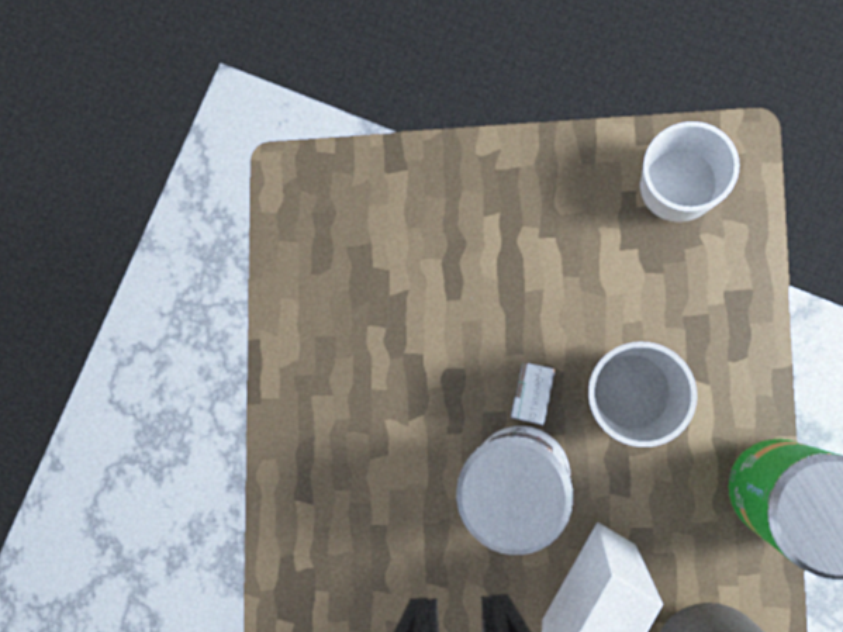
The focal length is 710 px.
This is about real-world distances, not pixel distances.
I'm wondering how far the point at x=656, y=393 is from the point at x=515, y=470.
15.2 centimeters
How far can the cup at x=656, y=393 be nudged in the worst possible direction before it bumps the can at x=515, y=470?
3.5 centimeters
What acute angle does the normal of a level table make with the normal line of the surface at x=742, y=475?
90 deg
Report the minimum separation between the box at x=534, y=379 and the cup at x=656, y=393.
2.6 centimeters
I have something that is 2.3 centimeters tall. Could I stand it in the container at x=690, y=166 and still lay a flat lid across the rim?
Yes
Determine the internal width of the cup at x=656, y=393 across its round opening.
6.4 centimeters
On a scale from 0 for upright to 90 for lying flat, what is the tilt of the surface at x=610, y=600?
90 deg
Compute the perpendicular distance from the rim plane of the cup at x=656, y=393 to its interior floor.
6.8 centimeters
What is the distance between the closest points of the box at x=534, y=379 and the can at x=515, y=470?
0.8 centimeters
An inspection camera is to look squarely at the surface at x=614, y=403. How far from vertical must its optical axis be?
0 deg
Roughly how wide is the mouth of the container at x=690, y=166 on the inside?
6.0 centimeters
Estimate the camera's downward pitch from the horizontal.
78 deg
